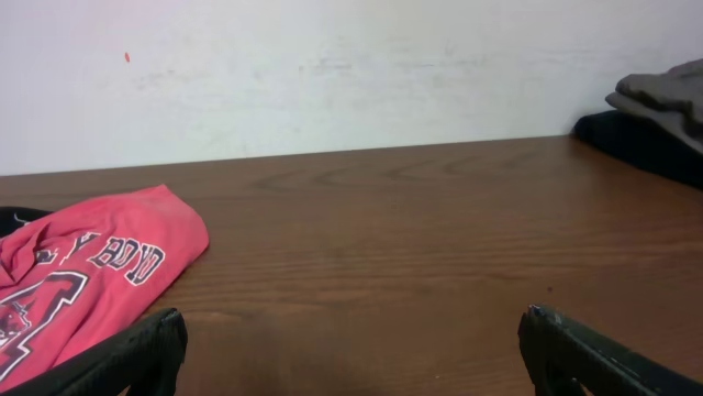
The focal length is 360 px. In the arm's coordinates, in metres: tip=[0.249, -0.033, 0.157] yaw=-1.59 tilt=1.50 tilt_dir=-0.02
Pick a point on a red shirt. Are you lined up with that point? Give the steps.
Red shirt: at (93, 259)
Spot straight below the gripper: below the picture
Gap right in the picture ≈ -0.256 m
Gap up in the picture ≈ 0.211 m
Picture right, in the arm's axes = (cos(yaw), sin(yaw)) = (cos(-1.59), sin(-1.59)) = (-0.019, -1.000)
Picture up, in the arm's axes = (-sin(yaw), cos(yaw)) = (1.000, -0.019)
Move = gap right * picture right + gap up * picture up = -0.256 * (-0.019, -1.000) + 0.211 * (1.000, -0.019) = (0.216, 0.252) m
Target = tip + move = (0.249, -0.033) + (0.216, 0.252) = (0.465, 0.219) m
Distance to move = sqrt(0.216^2 + 0.252^2) = 0.332 m
Lined up (within 0.02 m)? 0.332 >= 0.02, so no
